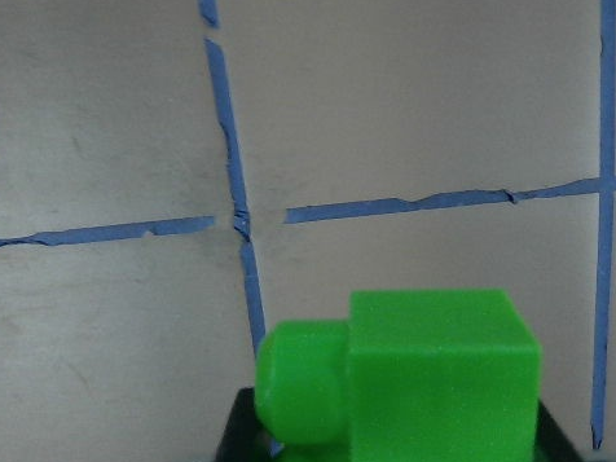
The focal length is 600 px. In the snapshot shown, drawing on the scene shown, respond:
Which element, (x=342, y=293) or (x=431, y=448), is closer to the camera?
(x=431, y=448)

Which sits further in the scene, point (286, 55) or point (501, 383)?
point (286, 55)

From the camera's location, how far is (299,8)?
34.6 cm

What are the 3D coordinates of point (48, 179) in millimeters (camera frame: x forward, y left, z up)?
(383, 162, 33)

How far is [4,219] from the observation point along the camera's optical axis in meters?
0.39

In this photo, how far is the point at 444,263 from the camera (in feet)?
1.31

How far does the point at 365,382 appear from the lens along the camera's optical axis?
0.398 ft

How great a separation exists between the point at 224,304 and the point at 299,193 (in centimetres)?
9.3

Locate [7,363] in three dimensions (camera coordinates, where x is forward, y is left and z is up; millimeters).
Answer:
(428, 205, -90)

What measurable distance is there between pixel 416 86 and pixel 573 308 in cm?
19.3

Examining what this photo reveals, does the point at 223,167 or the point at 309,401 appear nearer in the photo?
the point at 309,401

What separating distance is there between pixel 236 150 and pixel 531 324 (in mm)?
235

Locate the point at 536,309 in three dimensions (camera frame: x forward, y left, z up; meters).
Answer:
(0.410, -0.158, -0.055)

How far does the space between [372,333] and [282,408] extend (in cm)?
2.6

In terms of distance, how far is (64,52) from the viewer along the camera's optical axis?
357 mm

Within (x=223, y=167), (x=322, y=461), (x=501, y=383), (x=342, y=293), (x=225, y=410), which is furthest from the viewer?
(x=225, y=410)

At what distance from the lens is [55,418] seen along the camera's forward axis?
1.452ft

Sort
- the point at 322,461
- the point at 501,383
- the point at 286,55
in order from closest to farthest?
1. the point at 501,383
2. the point at 322,461
3. the point at 286,55

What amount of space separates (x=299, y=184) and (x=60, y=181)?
14.9 centimetres

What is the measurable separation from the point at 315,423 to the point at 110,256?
0.979ft

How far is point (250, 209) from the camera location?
38.8 centimetres

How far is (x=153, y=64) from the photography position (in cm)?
35.8

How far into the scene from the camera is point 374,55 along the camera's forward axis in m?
0.35
